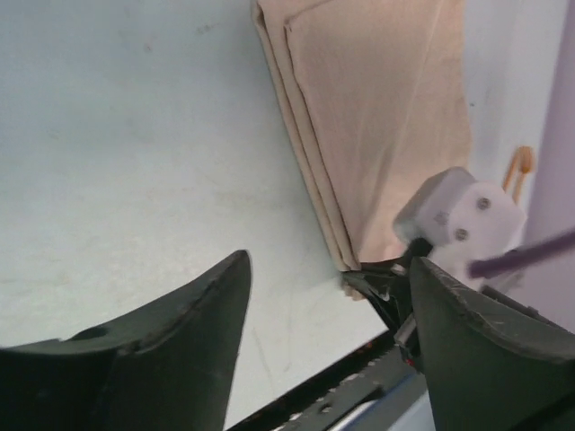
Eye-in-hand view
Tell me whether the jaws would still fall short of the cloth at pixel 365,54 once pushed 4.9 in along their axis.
yes
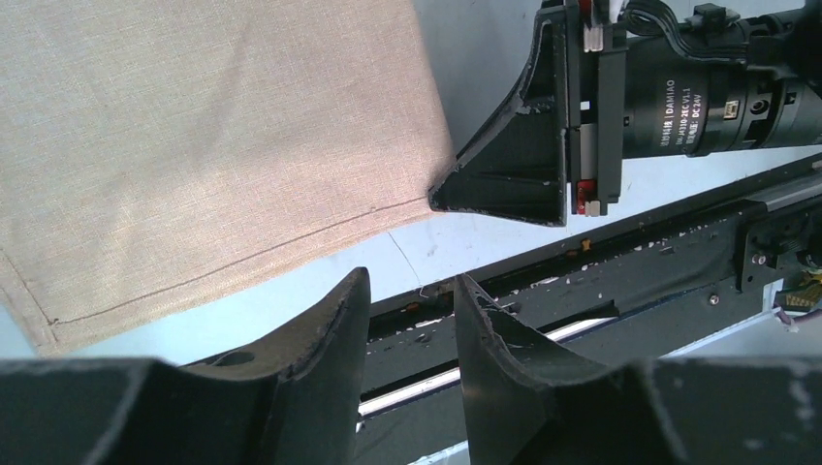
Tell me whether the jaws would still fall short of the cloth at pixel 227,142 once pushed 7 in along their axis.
no
